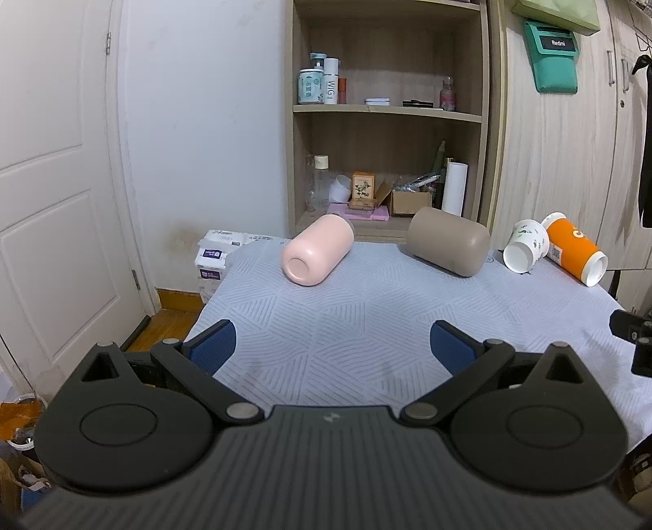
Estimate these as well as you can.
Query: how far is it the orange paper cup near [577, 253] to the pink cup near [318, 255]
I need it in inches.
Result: 16.4
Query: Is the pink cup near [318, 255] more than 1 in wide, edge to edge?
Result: Yes
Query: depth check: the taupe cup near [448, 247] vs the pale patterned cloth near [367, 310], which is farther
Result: taupe cup
